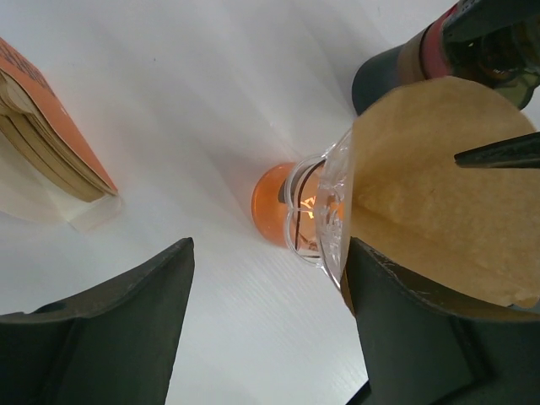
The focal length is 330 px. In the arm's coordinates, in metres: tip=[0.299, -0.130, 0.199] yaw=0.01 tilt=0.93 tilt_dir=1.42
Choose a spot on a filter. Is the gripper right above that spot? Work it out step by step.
Filter: at (439, 186)
Where the gripper would land: (230, 229)
Error right in the image ≈ 0.092 m
Error up in the image ≈ 0.028 m
Image right, in the arm's axes = (cos(yaw), sin(yaw)) = (cos(0.01), sin(0.01)) = (1.000, 0.010)
Image up, in the arm's axes = (-sin(yaw), cos(yaw)) = (-0.010, 1.000)
Move = error right * image right + error up * image up = 0.092 * (1.000, 0.010) + 0.028 * (-0.010, 1.000) = (0.092, 0.029) m
Target = tip + move = (0.299, -0.130) + (0.092, 0.029) = (0.391, -0.101) m
Length of the move = sqrt(0.092^2 + 0.029^2) = 0.096 m
Lined up (within 0.02 m)? 0.096 >= 0.02, so no
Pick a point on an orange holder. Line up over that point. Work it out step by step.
Orange holder: at (42, 143)
Where the gripper would land: (230, 229)
Error right in the image ≈ -0.137 m
Error up in the image ≈ 0.064 m
Image right, in the arm's axes = (cos(yaw), sin(yaw)) = (cos(0.01), sin(0.01)) = (1.000, 0.010)
Image up, in the arm's axes = (-sin(yaw), cos(yaw)) = (-0.010, 1.000)
Move = error right * image right + error up * image up = -0.137 * (1.000, 0.010) + 0.064 * (-0.010, 1.000) = (-0.138, 0.063) m
Target = tip + move = (0.299, -0.130) + (-0.138, 0.063) = (0.161, -0.067) m
Length of the move = sqrt((-0.138)^2 + 0.063^2) = 0.152 m
Lined up before the move (within 0.02 m)? 0.152 >= 0.02, so no
